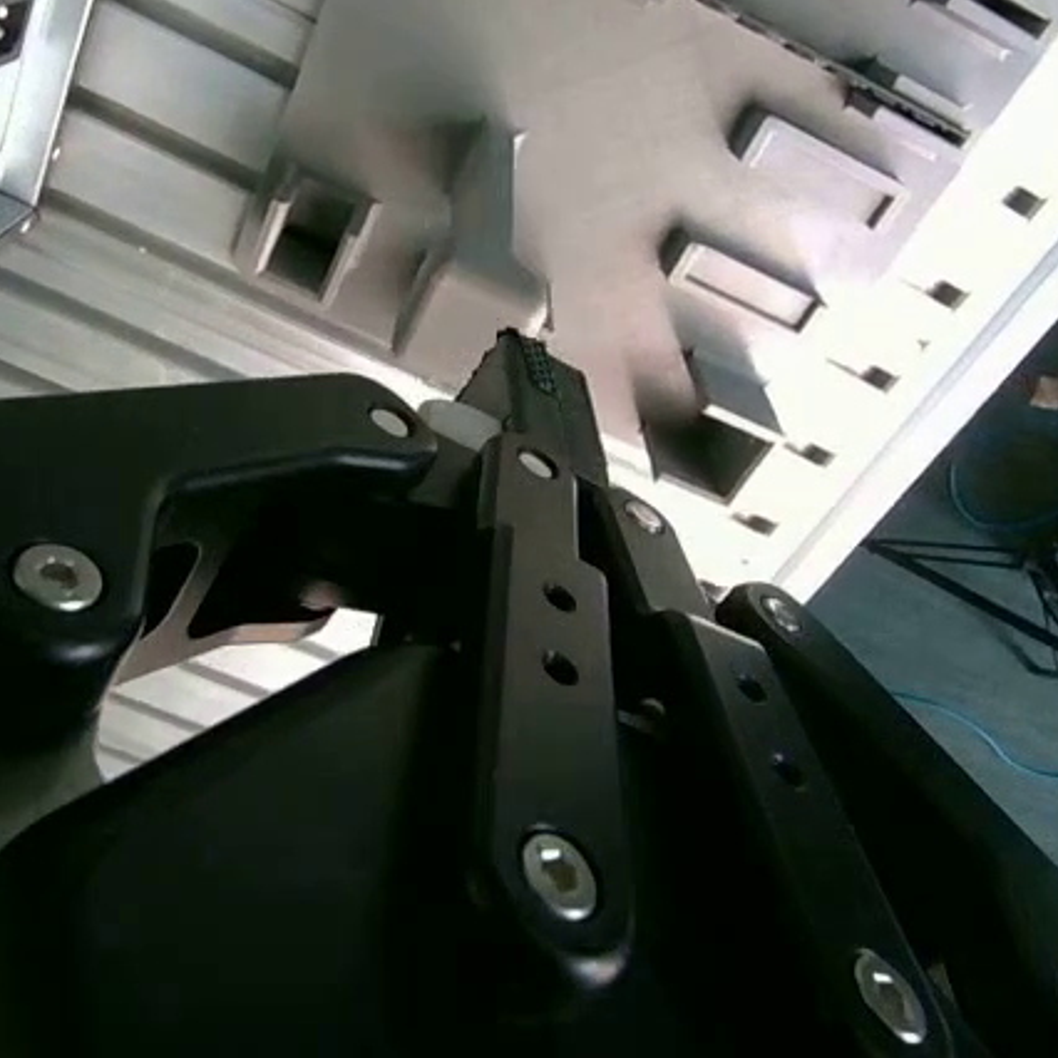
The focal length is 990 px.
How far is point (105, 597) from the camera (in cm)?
7.6
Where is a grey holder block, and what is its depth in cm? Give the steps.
Position in the image: (835, 182)
Edges: (735, 129), (895, 215)
Apparent span = √((895 − 735)² + (215 − 129)²) = 182 px
Actual span ≈ 6.2 cm
Distance = focal length × actual span ÷ apparent span = 990 × 6.2 ÷ 182 = 33.7 cm
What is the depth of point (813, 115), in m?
0.33
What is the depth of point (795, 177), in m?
0.33
